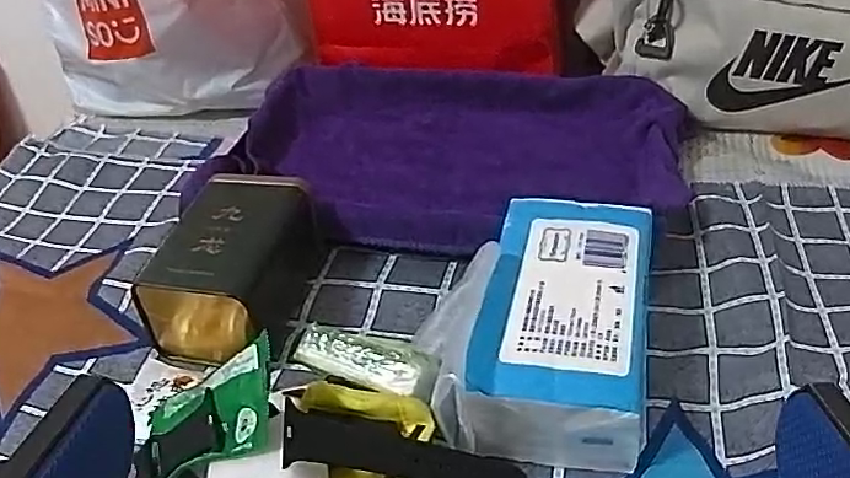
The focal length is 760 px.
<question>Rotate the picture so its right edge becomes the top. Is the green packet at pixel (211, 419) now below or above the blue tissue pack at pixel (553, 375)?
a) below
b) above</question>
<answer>a) below</answer>
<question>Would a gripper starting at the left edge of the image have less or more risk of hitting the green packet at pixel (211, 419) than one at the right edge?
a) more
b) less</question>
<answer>a) more</answer>
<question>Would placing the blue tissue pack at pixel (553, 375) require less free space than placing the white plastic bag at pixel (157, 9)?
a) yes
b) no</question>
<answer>a) yes</answer>
